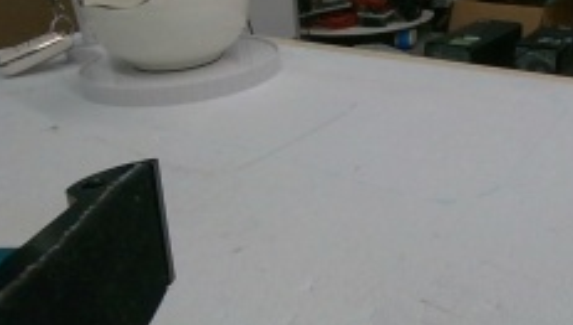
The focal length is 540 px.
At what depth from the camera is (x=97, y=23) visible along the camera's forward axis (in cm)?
43.2

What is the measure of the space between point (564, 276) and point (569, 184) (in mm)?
73

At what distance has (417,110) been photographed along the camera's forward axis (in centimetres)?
35.8

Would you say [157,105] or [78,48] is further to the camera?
[78,48]

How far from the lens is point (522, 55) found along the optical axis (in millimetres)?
1575

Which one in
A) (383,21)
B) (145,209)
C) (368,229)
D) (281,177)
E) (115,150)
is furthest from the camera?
(383,21)

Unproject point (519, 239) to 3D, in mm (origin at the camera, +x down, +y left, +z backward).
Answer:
(32, -97, -214)

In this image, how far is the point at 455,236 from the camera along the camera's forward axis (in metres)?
0.223

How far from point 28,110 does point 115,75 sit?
0.068m

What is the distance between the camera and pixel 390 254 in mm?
219

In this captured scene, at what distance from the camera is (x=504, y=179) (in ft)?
0.853

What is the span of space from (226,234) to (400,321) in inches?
3.74

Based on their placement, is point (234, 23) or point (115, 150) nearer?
point (115, 150)

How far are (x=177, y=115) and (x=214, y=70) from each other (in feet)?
0.213

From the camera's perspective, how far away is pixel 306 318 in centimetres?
19.2

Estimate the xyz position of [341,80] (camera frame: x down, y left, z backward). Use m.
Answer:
(-0.066, -0.045, -0.431)

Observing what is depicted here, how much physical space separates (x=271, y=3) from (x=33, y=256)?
2383 mm

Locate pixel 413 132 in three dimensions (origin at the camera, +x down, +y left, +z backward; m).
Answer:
(-0.018, -0.078, -0.325)

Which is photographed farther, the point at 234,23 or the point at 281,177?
the point at 234,23

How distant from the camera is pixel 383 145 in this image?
1.028ft

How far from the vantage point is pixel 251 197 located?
277mm

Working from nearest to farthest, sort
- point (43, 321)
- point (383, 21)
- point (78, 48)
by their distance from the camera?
point (43, 321)
point (78, 48)
point (383, 21)

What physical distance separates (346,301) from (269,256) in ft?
0.144
